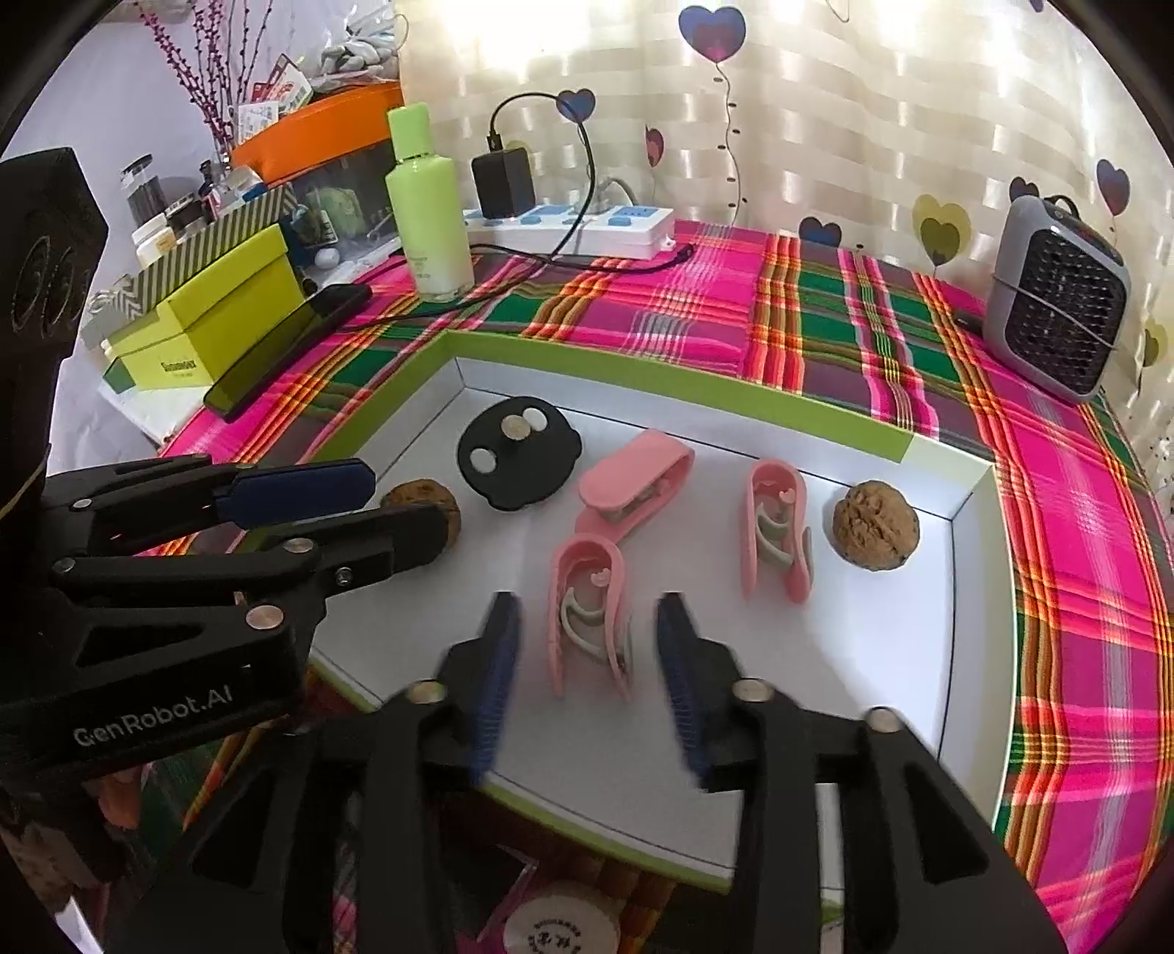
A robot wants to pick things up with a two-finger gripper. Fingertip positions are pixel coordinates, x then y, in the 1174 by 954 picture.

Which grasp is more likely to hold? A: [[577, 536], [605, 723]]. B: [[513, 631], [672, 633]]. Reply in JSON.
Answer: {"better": "B", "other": "blocked"}

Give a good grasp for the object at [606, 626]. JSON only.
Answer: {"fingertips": [[517, 621], [666, 613]]}

